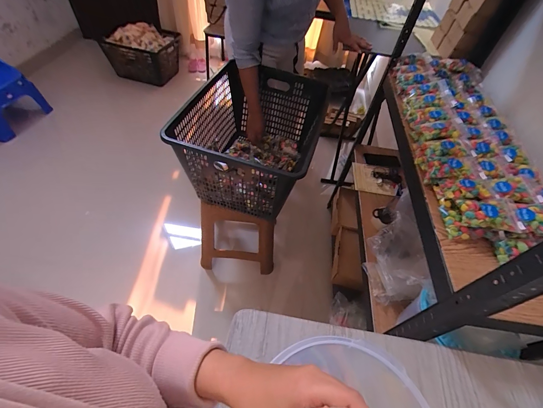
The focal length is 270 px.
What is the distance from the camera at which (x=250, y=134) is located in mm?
1265

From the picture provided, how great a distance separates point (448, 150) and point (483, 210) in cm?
18.2

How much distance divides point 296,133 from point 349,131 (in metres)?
1.209

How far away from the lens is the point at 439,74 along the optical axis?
35.99 inches

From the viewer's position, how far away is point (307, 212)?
5.936 ft

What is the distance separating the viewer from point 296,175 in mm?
720

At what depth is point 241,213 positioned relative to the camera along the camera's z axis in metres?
1.026

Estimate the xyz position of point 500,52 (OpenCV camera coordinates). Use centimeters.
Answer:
(75.3, -49.7, 87.9)

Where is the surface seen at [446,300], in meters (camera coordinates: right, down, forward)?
(0.315, 0.174, 0.482)

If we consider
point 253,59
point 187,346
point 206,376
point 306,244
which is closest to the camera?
point 206,376

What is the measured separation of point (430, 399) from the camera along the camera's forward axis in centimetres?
45.3

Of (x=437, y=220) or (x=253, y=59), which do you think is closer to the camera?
(x=437, y=220)

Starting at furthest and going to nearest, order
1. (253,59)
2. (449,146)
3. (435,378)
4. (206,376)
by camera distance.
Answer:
(253,59), (449,146), (435,378), (206,376)

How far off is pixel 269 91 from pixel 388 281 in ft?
2.860

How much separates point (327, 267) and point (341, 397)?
1.755 metres

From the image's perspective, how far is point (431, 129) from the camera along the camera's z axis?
0.697 meters

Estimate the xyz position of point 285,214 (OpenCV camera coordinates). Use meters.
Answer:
(0.095, 0.076, 1.851)

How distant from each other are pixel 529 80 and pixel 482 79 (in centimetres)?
15.4

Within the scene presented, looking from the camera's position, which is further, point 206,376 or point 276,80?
point 276,80

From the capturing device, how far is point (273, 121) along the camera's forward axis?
1244 mm

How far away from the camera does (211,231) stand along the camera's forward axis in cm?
116.1

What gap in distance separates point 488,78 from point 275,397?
1148 millimetres

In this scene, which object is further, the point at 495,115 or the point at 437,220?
the point at 495,115
